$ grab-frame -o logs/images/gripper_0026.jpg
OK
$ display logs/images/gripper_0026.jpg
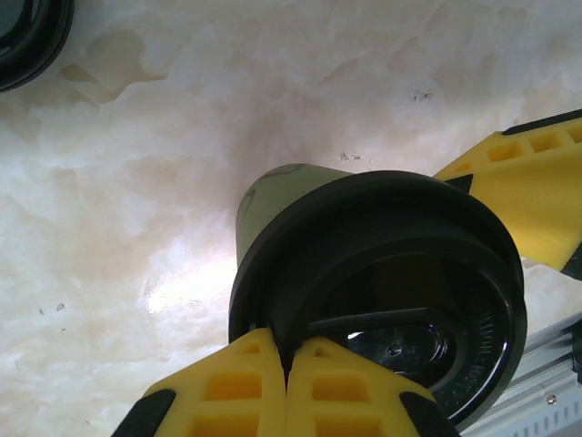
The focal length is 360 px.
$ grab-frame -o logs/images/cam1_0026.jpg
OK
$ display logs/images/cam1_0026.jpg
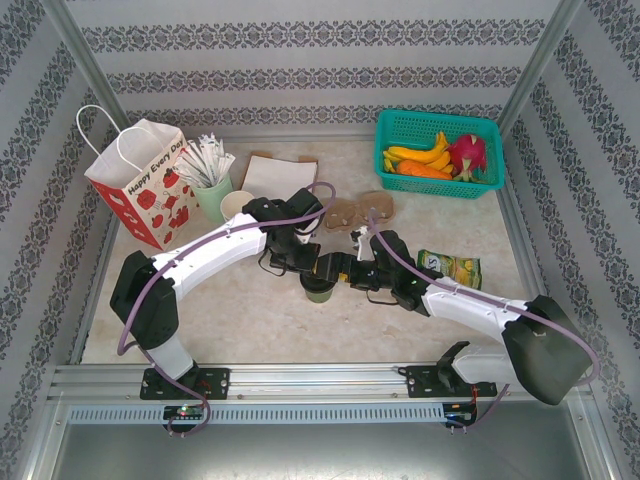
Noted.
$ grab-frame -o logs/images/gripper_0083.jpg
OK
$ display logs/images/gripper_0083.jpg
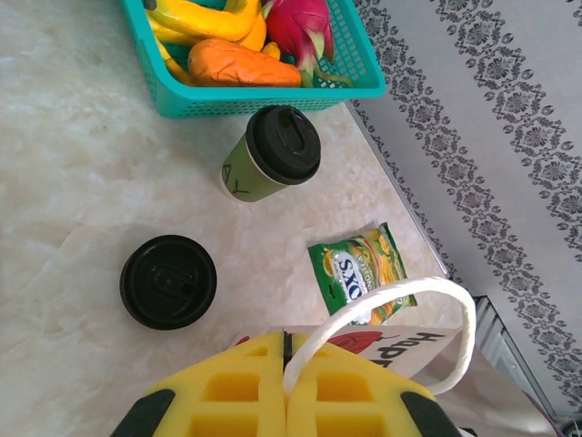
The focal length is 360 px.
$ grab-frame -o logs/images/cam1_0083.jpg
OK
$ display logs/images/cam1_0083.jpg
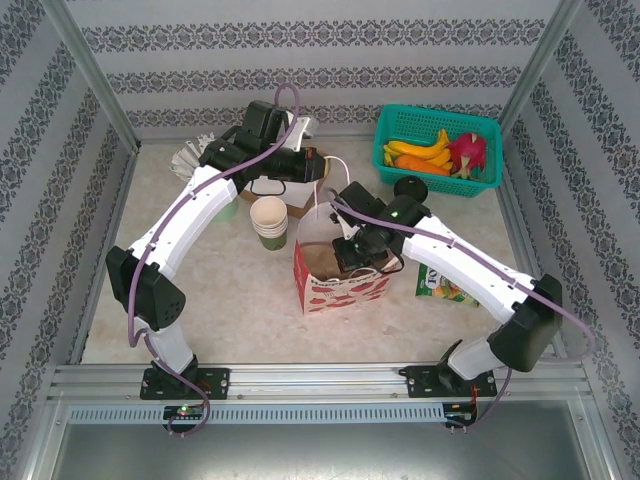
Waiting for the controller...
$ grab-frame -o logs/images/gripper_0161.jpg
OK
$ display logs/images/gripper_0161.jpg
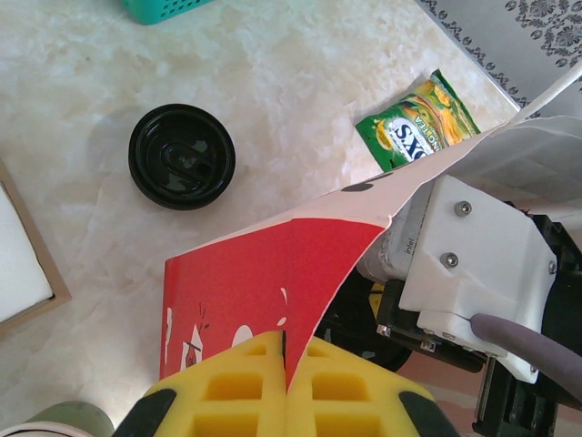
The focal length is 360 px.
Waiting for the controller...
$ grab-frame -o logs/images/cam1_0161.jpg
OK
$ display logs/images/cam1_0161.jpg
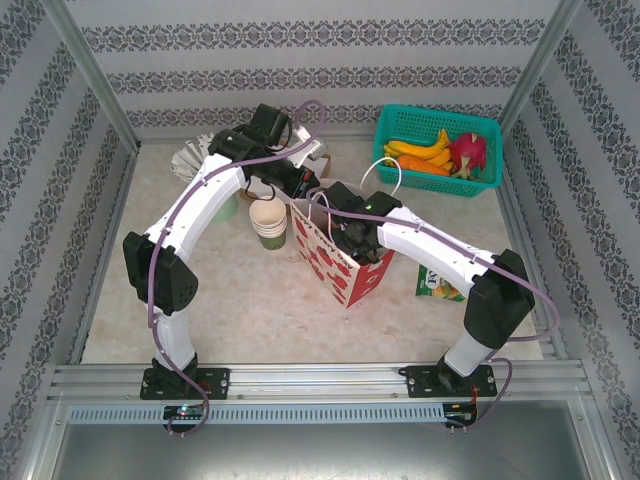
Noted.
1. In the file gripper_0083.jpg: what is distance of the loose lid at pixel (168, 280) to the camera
Close to 35.5cm.
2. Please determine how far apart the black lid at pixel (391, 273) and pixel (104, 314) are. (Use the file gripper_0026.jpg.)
approx 17.5cm
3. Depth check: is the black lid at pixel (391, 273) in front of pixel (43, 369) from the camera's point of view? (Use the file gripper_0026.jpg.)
yes
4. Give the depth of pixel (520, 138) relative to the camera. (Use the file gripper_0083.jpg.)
55.1cm.
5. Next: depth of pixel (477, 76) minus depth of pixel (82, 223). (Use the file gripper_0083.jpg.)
Close to 20.7cm.
